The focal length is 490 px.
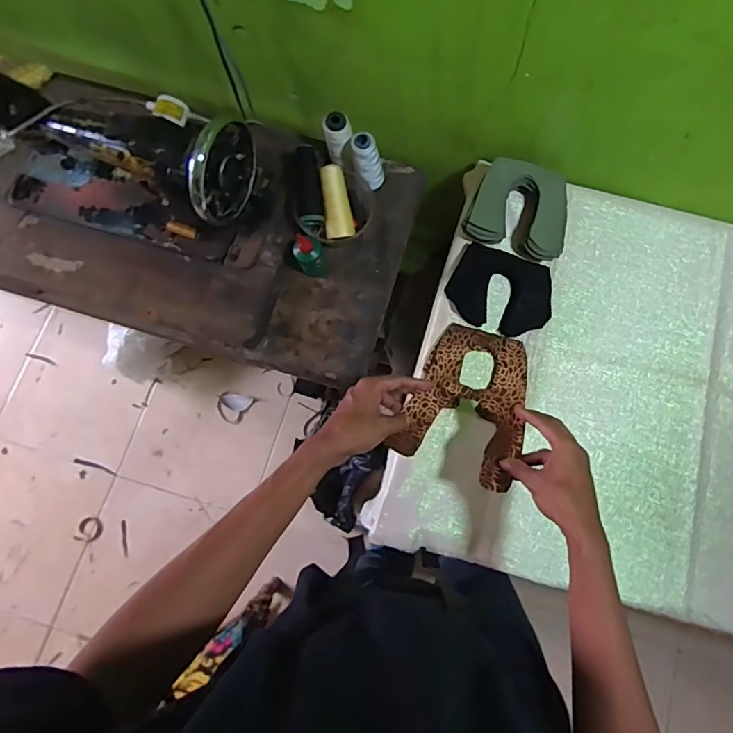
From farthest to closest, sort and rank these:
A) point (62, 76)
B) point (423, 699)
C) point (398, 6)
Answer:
point (62, 76)
point (398, 6)
point (423, 699)

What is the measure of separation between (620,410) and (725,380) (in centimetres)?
17.2

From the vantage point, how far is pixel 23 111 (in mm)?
659

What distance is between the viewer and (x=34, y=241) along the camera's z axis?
83.3cm

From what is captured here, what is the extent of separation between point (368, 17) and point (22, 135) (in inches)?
18.57

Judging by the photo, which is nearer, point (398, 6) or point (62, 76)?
point (398, 6)

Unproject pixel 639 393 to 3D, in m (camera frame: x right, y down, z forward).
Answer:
(0.415, 0.039, 0.708)

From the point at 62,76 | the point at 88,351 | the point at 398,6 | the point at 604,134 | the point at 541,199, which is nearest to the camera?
the point at 398,6

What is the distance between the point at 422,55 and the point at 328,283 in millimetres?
356

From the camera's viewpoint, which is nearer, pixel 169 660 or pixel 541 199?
pixel 169 660

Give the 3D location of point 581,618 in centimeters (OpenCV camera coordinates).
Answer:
(20.0, 22.7, 45.8)

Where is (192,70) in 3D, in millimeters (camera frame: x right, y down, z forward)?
(-290, -508, 834)

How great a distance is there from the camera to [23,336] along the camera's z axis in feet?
5.347

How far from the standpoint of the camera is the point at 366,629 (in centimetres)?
42.6

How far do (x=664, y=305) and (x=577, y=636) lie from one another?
503 millimetres

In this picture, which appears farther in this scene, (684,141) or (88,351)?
(88,351)

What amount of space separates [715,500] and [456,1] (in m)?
0.744

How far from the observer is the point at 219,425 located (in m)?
1.541

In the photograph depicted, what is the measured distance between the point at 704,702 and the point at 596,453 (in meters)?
1.074

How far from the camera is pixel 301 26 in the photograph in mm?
640

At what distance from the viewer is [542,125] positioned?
25.66 inches

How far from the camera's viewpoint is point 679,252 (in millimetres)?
724

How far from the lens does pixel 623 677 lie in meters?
0.419
